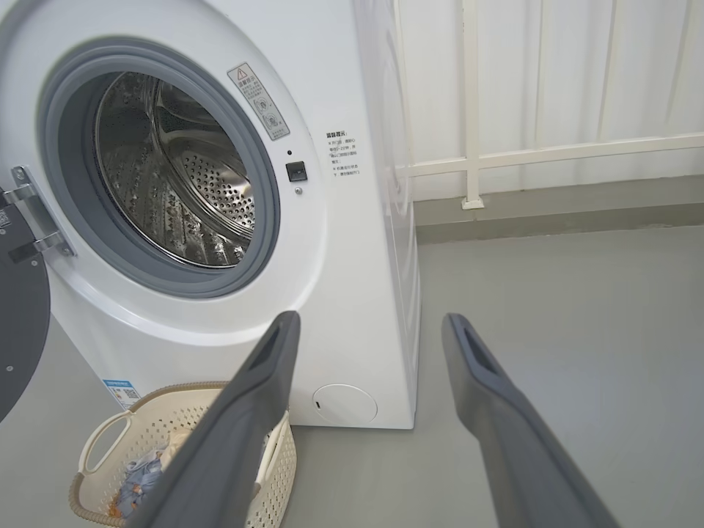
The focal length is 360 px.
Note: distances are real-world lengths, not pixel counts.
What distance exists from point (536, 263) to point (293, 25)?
896 mm

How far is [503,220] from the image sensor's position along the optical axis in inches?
44.41

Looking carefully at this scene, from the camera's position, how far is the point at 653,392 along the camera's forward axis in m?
0.588

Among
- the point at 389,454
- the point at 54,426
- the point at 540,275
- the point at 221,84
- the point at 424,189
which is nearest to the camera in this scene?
the point at 221,84

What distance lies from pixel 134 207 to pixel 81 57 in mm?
238

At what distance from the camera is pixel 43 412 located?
2.654 feet

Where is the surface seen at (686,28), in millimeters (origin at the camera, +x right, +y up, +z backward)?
(877, 617, -903)

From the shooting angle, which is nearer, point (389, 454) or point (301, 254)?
point (301, 254)

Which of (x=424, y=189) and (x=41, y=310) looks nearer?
(x=41, y=310)

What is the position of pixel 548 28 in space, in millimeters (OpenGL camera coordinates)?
(534, 644, -975)

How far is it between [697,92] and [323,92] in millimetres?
1225

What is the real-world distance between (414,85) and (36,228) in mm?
977

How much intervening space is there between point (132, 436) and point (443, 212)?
100.7 cm

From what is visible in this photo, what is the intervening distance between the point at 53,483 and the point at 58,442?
109 millimetres

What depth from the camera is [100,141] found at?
1.696ft

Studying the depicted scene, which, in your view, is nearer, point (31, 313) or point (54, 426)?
point (31, 313)

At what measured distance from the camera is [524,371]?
68.1cm

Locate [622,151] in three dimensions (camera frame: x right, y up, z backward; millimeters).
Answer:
(806, 336, -1067)

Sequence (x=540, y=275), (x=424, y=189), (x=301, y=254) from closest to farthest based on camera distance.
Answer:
1. (x=301, y=254)
2. (x=540, y=275)
3. (x=424, y=189)

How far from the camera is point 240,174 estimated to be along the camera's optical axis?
0.740m

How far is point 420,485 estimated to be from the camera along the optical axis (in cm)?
53.4

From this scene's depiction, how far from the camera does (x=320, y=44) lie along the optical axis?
1.091 ft

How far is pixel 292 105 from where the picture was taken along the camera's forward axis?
0.377 m
